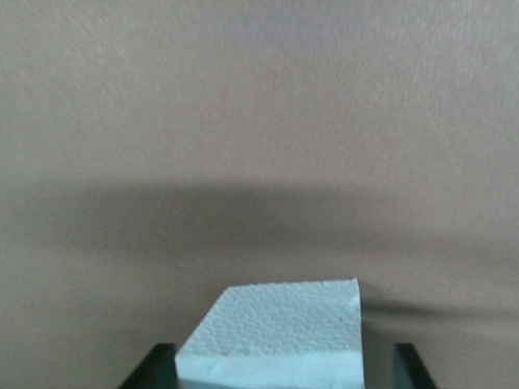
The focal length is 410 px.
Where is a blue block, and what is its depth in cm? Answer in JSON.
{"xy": [271, 363], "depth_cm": 11.9}
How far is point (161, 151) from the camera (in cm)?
17.1
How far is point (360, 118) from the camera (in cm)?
16.2
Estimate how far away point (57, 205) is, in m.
0.181
